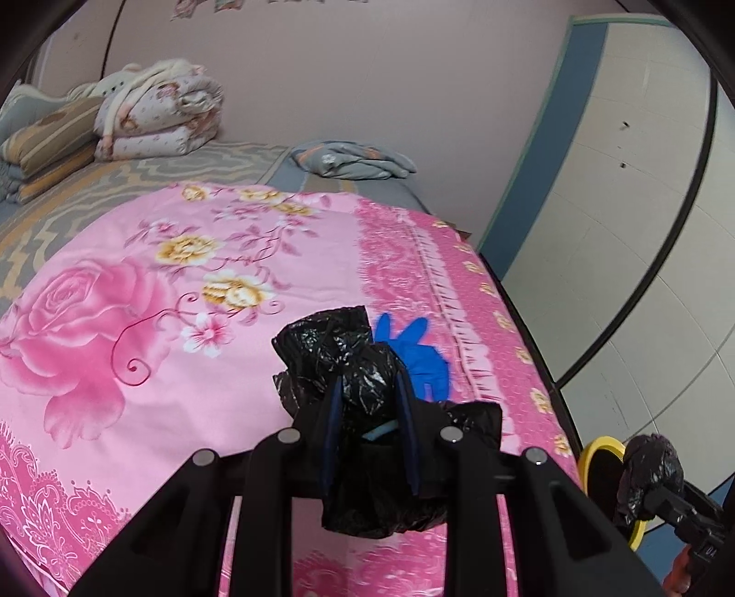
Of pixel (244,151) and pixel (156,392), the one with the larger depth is pixel (244,151).
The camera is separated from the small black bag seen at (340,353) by 12 cm.
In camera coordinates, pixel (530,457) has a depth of 6 cm.
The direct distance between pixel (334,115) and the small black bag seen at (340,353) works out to 160 cm.
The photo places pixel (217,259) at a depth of 38 cm.
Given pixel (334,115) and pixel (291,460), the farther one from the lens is pixel (334,115).
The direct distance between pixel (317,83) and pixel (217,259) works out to 138 cm.
